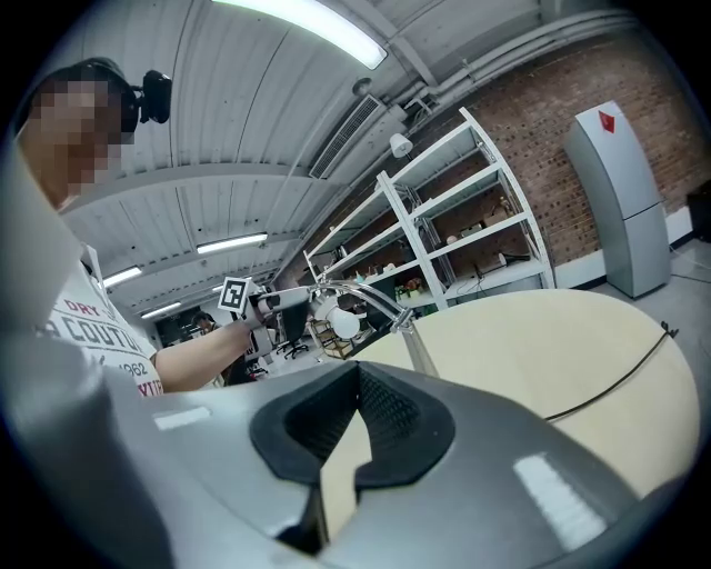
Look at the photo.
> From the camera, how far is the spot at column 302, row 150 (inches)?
58.2 inches
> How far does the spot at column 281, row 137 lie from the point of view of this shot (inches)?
54.7 inches
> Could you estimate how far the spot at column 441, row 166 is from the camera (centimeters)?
149.8 centimeters
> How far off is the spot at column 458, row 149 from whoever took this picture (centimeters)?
122.0 centimeters
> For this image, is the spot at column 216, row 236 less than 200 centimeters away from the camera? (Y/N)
N
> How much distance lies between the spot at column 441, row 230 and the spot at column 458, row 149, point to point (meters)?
0.909 meters
